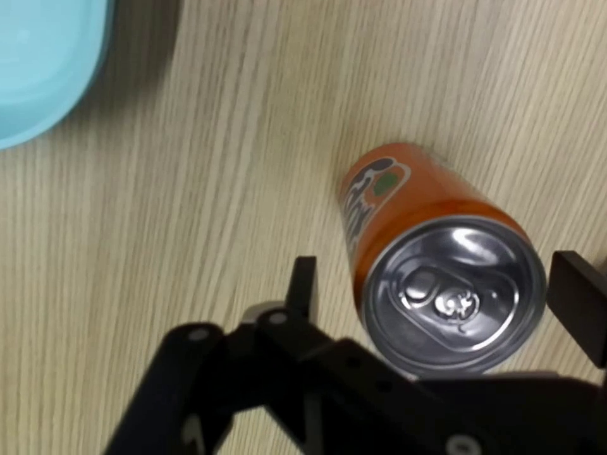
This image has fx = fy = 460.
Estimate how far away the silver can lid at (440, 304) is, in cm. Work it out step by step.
Real size ≈ 5.6 cm
Endpoints: (375, 343), (533, 249)
Size in the image = √((533 - 375)² + (343 - 249)²) = 184 px
Distance = focal length · real size / size in the image = 460 · 5.6 / 184 = 14.0 cm
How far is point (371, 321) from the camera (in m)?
0.143
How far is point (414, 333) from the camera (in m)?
0.145
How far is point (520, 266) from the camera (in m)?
0.140
